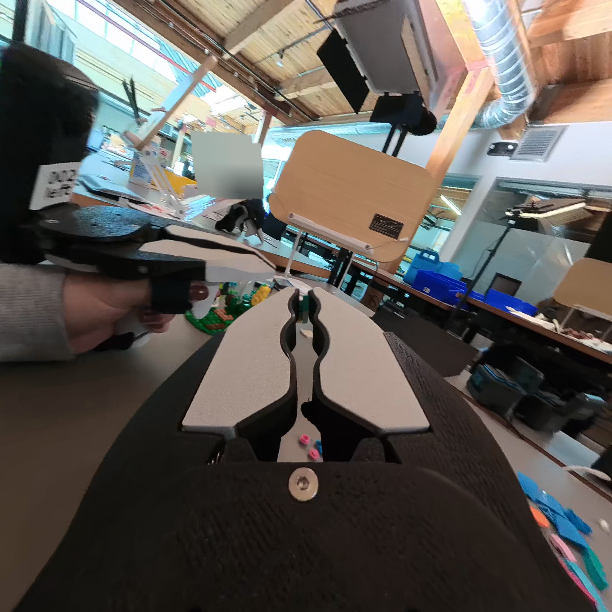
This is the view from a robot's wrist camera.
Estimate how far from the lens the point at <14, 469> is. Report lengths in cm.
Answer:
12.4 centimetres
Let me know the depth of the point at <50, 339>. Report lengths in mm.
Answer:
167 millimetres
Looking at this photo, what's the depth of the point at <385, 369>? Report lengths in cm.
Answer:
8.0 centimetres
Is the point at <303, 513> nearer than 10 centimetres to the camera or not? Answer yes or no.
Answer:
yes
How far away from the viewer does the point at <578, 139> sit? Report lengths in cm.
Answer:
287.6 centimetres
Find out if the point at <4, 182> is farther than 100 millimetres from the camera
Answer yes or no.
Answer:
yes
